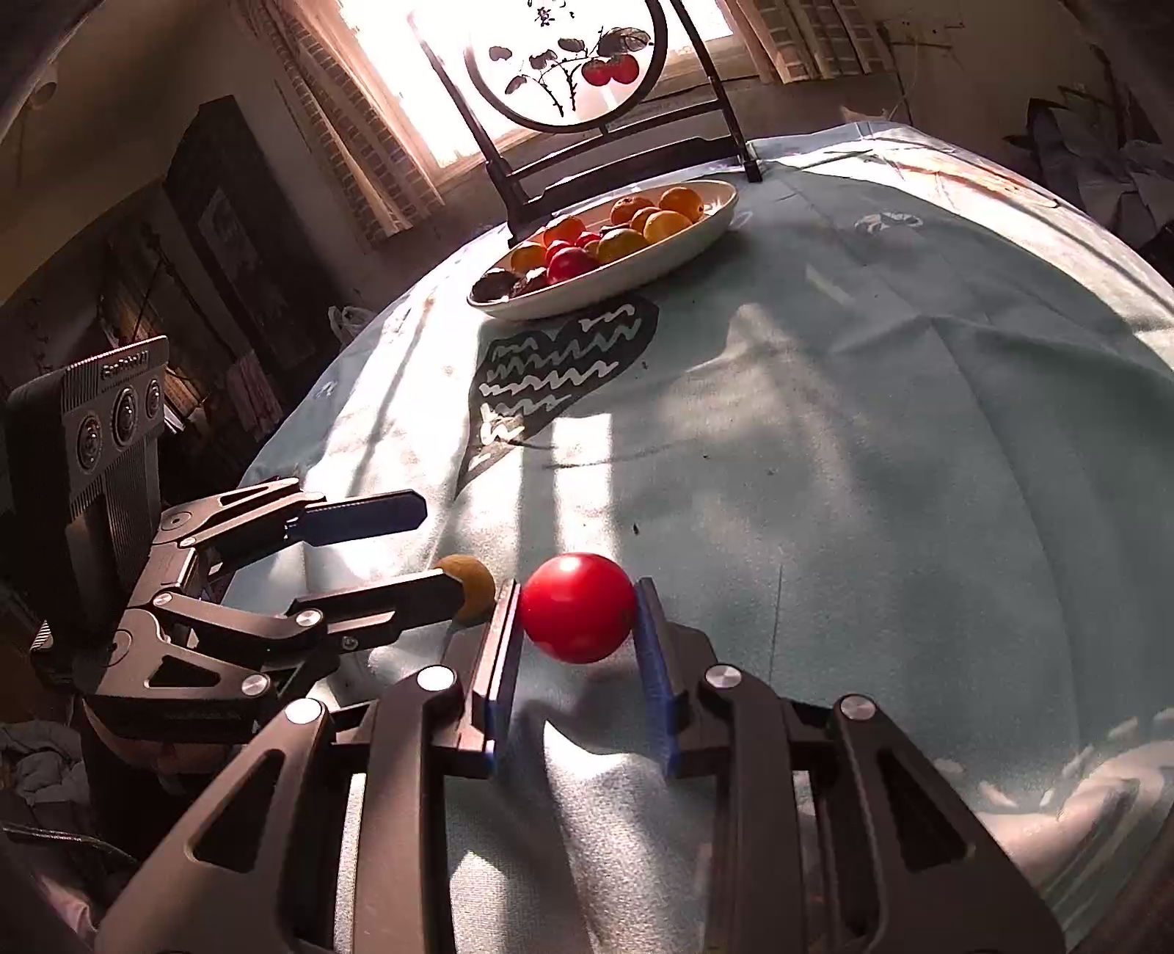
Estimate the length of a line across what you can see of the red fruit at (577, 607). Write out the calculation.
Real size ≈ 2.8 cm
Opposite edges: (577, 553), (577, 663)
Size in the image = 663 − 553 = 110 px
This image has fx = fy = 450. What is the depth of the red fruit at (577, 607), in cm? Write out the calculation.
Depth = focal length × real size / size in the image = 450 × 2.8 / 110 = 11.5 cm
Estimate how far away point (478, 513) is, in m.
0.208
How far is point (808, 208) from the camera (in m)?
0.282
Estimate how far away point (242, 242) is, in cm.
121.9
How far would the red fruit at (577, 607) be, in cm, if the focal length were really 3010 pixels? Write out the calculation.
Depth = focal length × real size / size in the image = 3010 × 2.8 / 110 = 76.6 cm
